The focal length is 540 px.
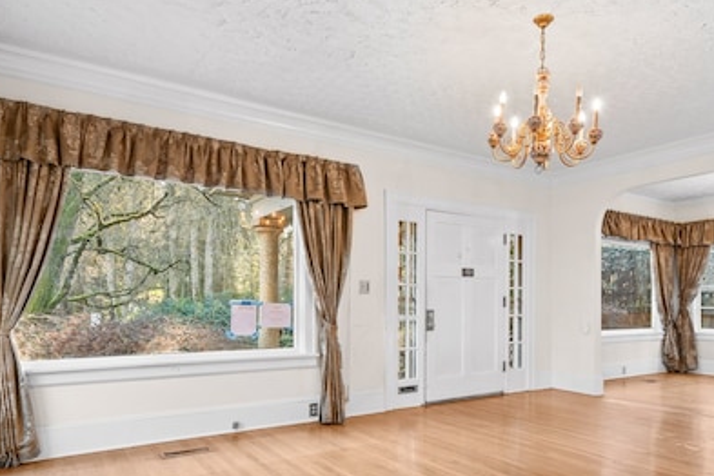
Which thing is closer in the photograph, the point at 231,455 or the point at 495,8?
the point at 495,8

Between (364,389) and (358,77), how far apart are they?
9.75ft

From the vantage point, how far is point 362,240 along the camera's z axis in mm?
5465

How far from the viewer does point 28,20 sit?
3.63 metres

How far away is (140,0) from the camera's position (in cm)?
331

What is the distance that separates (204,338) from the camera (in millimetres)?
4774

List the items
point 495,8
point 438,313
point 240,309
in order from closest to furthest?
1. point 495,8
2. point 240,309
3. point 438,313

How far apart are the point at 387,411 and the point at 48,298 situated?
3.15 metres

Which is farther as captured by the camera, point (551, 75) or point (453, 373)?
point (453, 373)

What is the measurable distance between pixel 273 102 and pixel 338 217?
118 centimetres

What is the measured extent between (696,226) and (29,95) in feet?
28.4

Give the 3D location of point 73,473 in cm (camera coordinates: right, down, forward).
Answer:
(-185, 156, 370)

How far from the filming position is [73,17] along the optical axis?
3558 mm

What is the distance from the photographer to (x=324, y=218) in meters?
5.12

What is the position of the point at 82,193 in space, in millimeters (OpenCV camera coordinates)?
(-2087, -329, 4429)

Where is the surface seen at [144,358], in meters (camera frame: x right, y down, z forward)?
(-1.68, 0.98, 4.48)

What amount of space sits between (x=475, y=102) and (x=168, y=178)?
2588 mm

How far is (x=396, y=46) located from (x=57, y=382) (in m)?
3.40

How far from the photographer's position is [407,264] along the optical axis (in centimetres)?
579

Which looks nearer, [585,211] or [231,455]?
[231,455]

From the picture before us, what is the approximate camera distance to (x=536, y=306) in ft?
22.1

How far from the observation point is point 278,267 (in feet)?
16.8

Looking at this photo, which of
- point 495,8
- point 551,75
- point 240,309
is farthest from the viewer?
point 240,309
